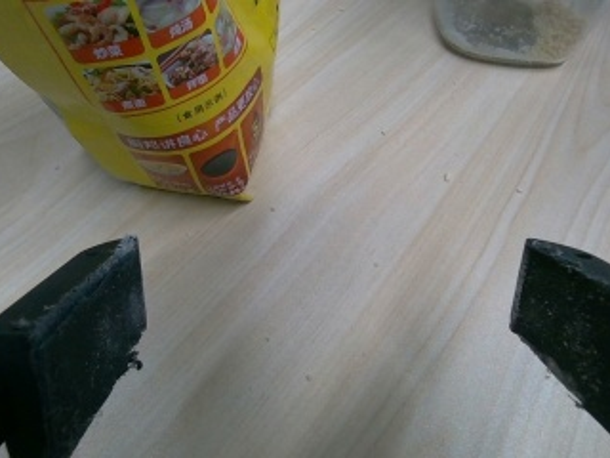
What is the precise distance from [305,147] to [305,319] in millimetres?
75

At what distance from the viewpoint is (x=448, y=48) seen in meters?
0.220

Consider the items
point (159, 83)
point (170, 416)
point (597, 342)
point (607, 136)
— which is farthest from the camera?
point (607, 136)

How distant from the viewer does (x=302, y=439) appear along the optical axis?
115 mm

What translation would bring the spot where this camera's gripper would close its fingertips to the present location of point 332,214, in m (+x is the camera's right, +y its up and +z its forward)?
(0.004, 0.013, 0.043)

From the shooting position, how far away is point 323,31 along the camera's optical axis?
220 millimetres

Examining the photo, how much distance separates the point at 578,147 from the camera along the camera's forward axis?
0.186 meters

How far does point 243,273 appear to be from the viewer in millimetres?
140

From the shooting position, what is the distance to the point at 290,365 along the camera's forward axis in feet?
0.411

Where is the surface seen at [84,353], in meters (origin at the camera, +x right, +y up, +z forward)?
(-0.037, -0.021, 0.067)

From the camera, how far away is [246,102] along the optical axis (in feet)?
0.398

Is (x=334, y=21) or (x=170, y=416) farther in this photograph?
(x=334, y=21)

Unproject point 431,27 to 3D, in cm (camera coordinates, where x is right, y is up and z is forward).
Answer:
(7.0, 11.1, 23.0)

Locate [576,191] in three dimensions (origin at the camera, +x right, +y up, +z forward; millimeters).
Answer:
(111, 15, 172)

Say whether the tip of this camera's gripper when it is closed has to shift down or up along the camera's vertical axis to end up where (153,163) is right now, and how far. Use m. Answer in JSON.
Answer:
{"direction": "up", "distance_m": 0.027}

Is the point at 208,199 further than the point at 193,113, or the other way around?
the point at 208,199

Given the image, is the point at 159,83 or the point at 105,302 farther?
the point at 159,83

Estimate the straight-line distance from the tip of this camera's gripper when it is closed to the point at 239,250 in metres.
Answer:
0.043

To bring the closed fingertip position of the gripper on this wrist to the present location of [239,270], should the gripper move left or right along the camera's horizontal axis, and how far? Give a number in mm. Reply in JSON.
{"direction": "left", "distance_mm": 28}

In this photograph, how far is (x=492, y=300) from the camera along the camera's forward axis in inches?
5.60

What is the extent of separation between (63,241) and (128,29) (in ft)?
0.292

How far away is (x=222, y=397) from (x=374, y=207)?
0.285ft

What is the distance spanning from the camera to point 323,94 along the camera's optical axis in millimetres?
193

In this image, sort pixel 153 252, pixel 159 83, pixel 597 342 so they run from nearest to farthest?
pixel 597 342
pixel 159 83
pixel 153 252

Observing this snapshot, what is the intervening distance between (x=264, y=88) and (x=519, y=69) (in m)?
0.153

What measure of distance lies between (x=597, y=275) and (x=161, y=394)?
0.360 ft

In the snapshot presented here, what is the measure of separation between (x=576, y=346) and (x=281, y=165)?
0.119 meters
